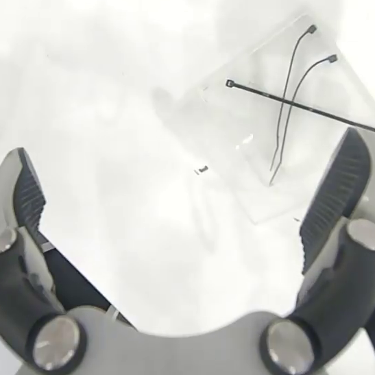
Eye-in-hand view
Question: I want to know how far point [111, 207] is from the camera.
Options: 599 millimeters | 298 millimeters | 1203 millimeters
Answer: 298 millimeters

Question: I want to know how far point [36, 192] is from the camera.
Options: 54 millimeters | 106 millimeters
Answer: 106 millimeters

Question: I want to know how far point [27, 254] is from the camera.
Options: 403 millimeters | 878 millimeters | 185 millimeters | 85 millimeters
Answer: 85 millimeters

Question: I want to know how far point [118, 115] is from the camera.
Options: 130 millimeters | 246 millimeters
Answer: 246 millimeters

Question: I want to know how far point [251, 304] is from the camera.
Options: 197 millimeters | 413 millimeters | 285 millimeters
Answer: 285 millimeters

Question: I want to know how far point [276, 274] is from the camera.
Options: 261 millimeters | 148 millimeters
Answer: 261 millimeters

